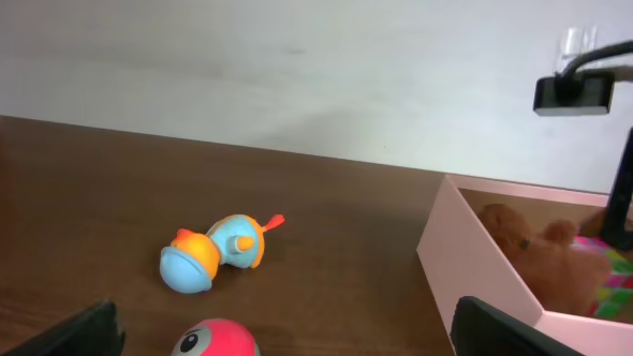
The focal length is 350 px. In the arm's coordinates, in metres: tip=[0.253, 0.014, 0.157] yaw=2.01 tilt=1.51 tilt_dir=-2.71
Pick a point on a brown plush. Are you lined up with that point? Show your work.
Brown plush: pixel (562, 271)
Going straight down, the gripper lands: below the picture
Gap right in the picture ≈ 0.256 m
Gap up in the picture ≈ 0.165 m
Picture right, in the arm's axes = (cos(yaw), sin(yaw)) = (cos(2.01), sin(2.01)) = (-0.425, 0.905)
Picture up, in the arm's axes = (-sin(yaw), cos(yaw)) = (-0.905, -0.425)
Move = gap right × picture right + gap up × picture up = 0.256 × (-0.425, 0.905) + 0.165 × (-0.905, -0.425) = (-0.258, 0.162) m
Target = tip + move = (0.253, 0.014) + (-0.258, 0.162) = (-0.005, 0.176) m
Distance to move = √((-0.258)² + 0.162²) = 0.305 m
Lined up (within 0.02 m)? 0.305 ≥ 0.02, so no
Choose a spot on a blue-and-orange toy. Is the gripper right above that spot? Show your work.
Blue-and-orange toy: pixel (231, 246)
Going straight down, the gripper lands: below the picture
Gap right in the picture ≈ -0.039 m
Gap up in the picture ≈ 0.196 m
Picture right, in the arm's axes = (cos(yaw), sin(yaw)) = (cos(2.01), sin(2.01)) = (-0.425, 0.905)
Picture up, in the arm's axes = (-sin(yaw), cos(yaw)) = (-0.905, -0.425)
Move = gap right × picture right + gap up × picture up = -0.039 × (-0.425, 0.905) + 0.196 × (-0.905, -0.425) = (-0.161, -0.119) m
Target = tip + move = (0.253, 0.014) + (-0.161, -0.119) = (0.092, -0.105) m
Distance to move = √((-0.161)² + (-0.119)²) = 0.200 m
Lined up (within 0.02 m)? 0.200 ≥ 0.02, so no
